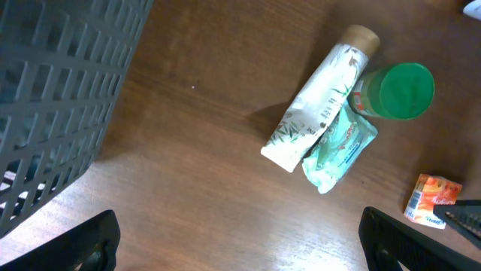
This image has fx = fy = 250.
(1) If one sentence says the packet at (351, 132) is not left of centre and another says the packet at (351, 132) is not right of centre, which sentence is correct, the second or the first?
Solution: the first
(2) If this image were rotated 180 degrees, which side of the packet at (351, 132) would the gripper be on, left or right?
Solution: right
